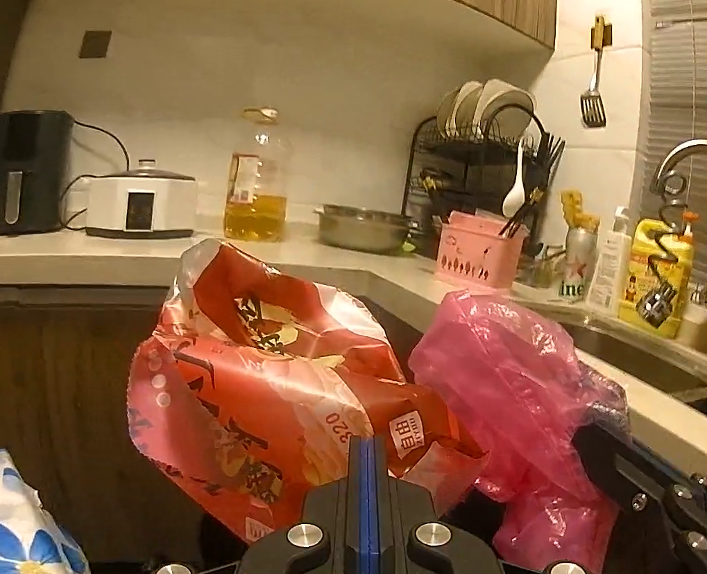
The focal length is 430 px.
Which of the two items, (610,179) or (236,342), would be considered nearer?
(236,342)

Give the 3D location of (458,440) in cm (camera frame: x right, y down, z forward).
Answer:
(3.4, 5.0, 13.1)

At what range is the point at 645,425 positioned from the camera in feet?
0.839

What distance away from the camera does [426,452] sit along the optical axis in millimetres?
126

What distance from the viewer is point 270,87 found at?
1.174 meters

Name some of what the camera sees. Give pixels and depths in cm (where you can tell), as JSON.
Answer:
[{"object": "flowered tablecloth", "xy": [17, 559]}, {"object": "crumpled red plastic snack bag", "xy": [274, 393], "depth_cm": 12.7}]

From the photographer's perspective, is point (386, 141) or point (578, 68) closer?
point (578, 68)

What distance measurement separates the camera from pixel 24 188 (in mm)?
753

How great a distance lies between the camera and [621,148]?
0.868 metres

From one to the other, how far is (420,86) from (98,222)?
106.6cm

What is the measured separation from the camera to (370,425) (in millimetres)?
122

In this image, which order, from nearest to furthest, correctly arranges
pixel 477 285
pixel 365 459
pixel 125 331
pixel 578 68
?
pixel 365 459 → pixel 125 331 → pixel 477 285 → pixel 578 68

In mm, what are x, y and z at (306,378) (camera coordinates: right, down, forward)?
(-15, 28, 130)

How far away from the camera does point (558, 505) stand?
13.0 cm

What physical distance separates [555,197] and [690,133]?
0.438 metres

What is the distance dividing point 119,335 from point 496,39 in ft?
4.216

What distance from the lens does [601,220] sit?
91.9 centimetres

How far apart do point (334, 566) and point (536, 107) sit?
135.6cm
